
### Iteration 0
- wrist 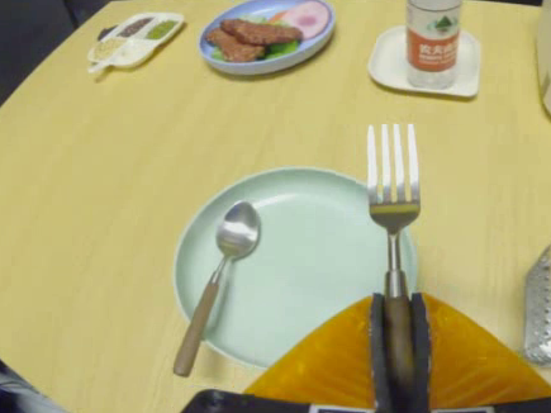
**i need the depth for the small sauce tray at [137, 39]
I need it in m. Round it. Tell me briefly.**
About 0.62 m.

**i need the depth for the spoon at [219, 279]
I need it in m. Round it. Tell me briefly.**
Close to 0.33 m.

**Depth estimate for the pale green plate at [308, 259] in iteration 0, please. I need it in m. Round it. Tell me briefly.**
Approximately 0.34 m.

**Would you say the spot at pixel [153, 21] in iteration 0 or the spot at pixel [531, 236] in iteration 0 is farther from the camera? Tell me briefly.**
The spot at pixel [153, 21] in iteration 0.


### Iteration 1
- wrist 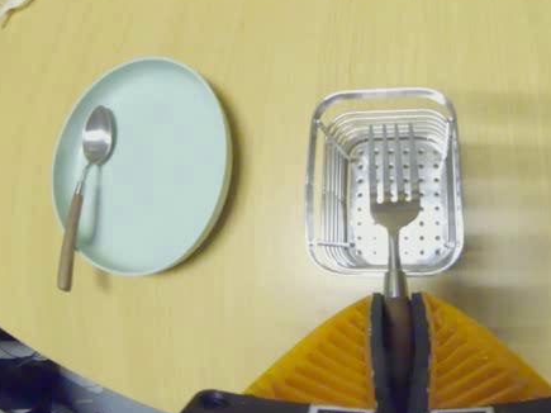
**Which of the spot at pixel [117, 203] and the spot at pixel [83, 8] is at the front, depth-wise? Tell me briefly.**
The spot at pixel [117, 203] sits closer.

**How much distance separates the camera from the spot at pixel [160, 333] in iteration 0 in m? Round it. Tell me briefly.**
0.34 m, roughly.

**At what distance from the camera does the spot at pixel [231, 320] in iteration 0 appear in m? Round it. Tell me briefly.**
It's about 0.33 m away.

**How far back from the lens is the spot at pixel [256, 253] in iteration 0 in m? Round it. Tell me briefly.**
Looks like 0.36 m.

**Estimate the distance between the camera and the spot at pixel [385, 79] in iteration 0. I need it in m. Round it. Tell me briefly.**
Maybe 0.45 m.

